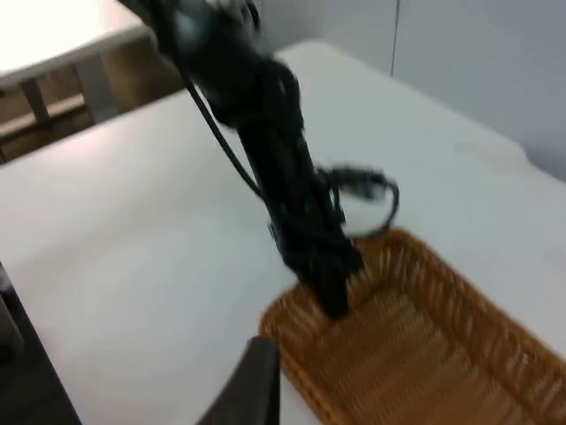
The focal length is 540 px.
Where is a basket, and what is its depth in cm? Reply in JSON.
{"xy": [416, 344], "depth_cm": 55.8}
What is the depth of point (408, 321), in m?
0.58
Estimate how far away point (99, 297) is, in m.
0.64
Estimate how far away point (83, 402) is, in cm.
54.2
